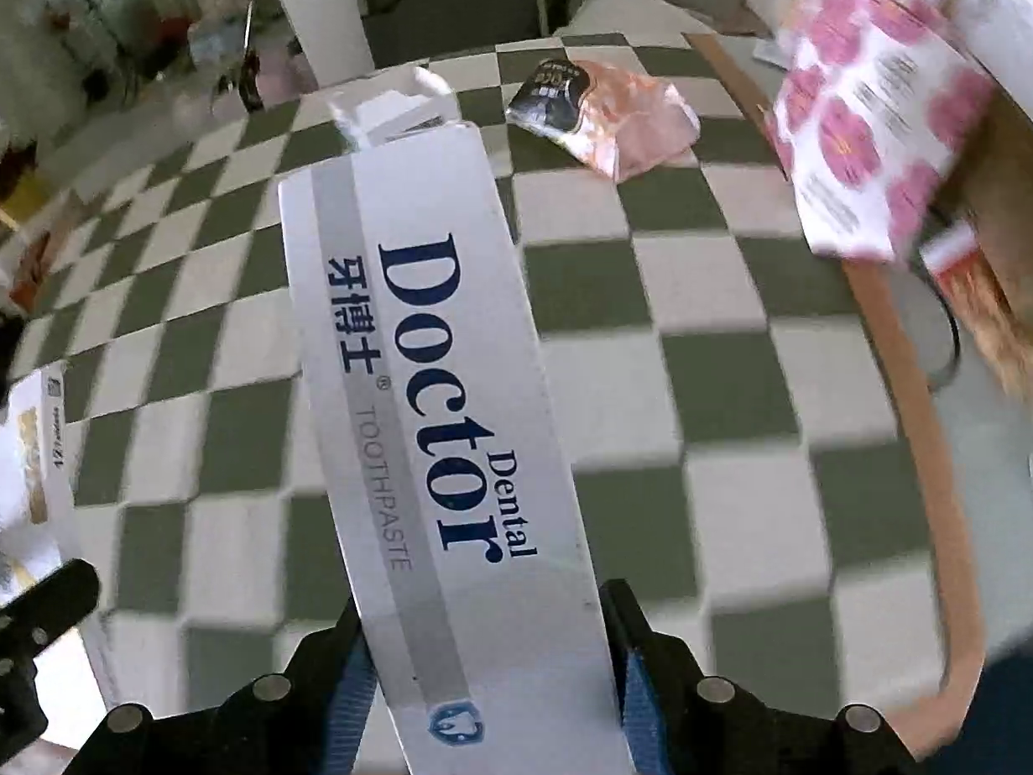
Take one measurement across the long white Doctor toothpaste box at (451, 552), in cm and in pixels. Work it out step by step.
Real size ≈ 4.5 cm
Opposite edges: (349, 577), (581, 521)
Size in pixels = √((581 − 349)² + (577 − 521)²) = 239 px
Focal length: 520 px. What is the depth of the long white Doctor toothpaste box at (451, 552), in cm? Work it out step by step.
Depth = focal length × real size ÷ size in pixels = 520 × 4.5 ÷ 239 = 9.8 cm
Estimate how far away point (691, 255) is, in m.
0.309
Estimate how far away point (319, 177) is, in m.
0.088
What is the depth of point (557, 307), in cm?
30.8
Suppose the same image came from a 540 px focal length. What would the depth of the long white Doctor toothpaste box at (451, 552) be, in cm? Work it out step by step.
Depth = focal length × real size ÷ size in pixels = 540 × 4.5 ÷ 239 = 10.2 cm
